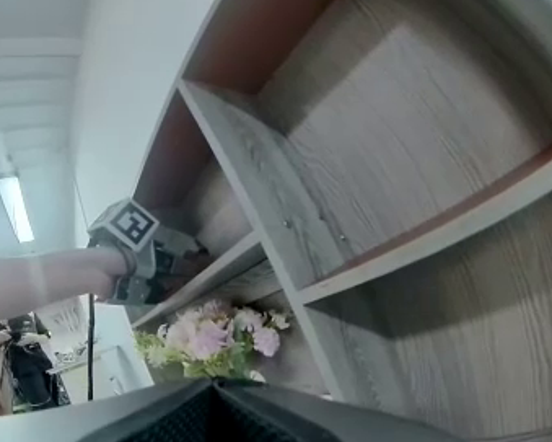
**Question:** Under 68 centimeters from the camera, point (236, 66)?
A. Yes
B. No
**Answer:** A

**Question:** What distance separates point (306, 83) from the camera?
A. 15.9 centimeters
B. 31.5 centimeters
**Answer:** B

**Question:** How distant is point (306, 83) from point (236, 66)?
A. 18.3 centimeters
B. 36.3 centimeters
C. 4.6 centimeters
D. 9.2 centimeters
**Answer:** D

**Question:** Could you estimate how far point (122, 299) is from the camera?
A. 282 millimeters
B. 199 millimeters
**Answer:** A

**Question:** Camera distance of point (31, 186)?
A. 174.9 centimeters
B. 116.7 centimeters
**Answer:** A

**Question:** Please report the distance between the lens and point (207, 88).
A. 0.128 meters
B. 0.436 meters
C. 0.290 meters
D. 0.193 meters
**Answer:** C

